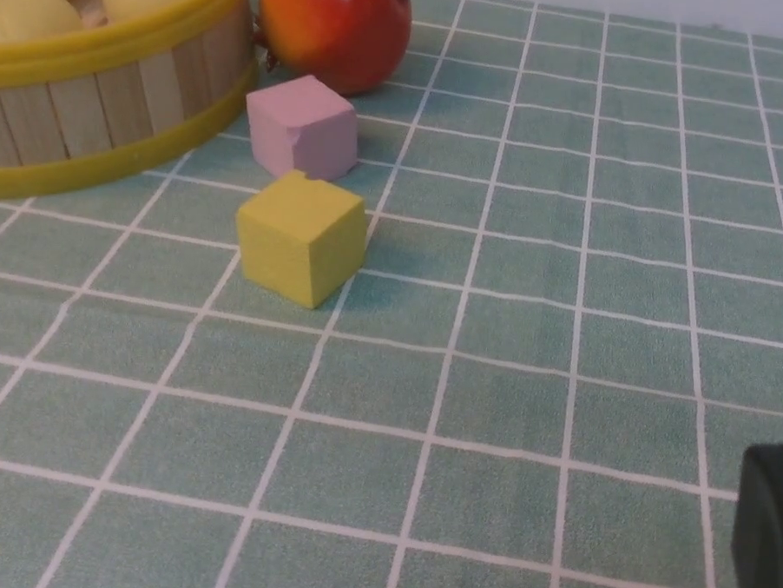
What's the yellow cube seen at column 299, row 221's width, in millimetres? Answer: 55 millimetres
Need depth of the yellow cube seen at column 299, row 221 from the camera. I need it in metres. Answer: 0.30 metres
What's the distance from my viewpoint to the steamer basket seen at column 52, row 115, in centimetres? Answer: 33 centimetres
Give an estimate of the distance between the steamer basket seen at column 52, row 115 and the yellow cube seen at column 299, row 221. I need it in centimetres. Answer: 13 centimetres
